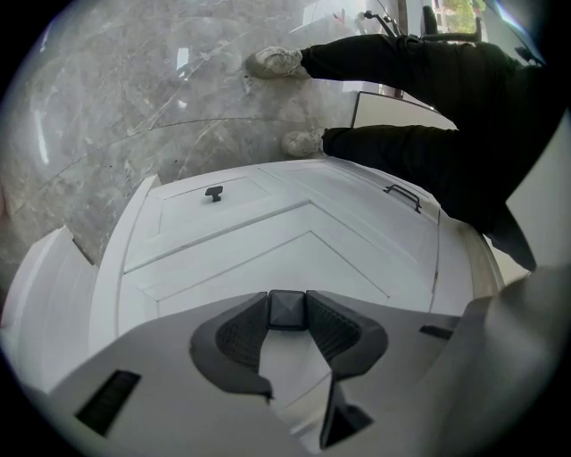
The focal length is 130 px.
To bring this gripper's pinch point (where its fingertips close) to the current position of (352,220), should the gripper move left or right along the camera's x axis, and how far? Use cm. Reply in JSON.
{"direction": "right", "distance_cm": 11.2}

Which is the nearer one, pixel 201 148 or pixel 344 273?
pixel 344 273

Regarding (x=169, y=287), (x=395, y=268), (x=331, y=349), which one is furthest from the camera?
(x=395, y=268)

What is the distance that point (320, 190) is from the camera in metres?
0.30

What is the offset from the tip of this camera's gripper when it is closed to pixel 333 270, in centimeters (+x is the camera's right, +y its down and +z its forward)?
(4.3, -0.7, 2.7)

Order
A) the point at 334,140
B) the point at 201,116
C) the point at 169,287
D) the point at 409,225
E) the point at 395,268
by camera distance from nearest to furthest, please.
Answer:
the point at 169,287, the point at 395,268, the point at 409,225, the point at 201,116, the point at 334,140

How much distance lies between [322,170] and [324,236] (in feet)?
1.04

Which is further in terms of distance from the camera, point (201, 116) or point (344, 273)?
point (201, 116)

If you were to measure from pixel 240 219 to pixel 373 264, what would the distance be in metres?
0.19

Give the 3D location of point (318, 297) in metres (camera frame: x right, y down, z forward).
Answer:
(0.023, 0.049, 0.087)

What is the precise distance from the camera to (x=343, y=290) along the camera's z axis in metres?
0.12

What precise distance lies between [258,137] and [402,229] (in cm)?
58.0

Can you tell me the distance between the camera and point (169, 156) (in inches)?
13.33

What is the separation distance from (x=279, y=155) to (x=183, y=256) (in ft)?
1.96

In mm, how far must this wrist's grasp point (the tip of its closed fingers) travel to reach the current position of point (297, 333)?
55

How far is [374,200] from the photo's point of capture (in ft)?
0.97

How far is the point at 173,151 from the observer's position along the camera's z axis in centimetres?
33.9

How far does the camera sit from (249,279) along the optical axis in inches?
5.10

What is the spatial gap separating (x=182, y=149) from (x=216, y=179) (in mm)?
238

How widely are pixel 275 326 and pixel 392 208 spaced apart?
35.1 centimetres

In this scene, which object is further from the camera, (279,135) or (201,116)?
(279,135)

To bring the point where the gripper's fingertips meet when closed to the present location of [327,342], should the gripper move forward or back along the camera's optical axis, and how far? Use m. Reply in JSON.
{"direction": "back", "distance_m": 0.040}

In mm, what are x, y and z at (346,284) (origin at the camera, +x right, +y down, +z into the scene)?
(63, 59, 128)

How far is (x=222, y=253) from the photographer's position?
0.15m

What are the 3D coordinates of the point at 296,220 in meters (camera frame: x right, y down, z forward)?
(0.017, -0.013, 0.213)

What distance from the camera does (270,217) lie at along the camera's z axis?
0.699ft

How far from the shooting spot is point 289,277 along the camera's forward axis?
13.3 centimetres
